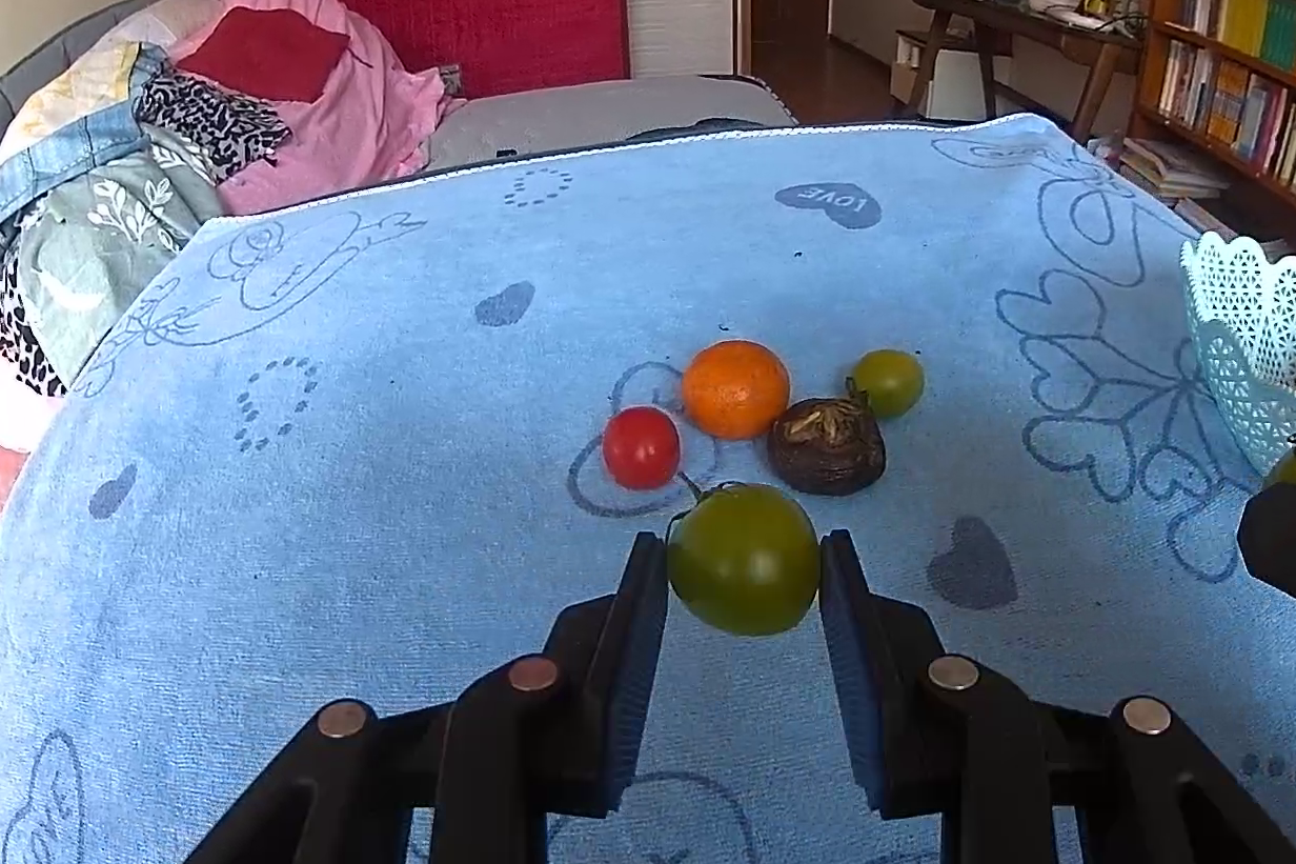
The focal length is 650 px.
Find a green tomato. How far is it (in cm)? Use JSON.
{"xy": [745, 560], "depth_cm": 11.3}
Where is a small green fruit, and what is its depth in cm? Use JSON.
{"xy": [889, 383], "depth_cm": 24.3}
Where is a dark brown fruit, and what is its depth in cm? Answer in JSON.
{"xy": [829, 446], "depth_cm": 21.6}
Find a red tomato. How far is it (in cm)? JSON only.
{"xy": [642, 446], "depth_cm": 21.5}
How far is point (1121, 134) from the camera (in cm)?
155.0
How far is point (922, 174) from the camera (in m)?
0.444
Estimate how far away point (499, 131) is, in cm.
165.2
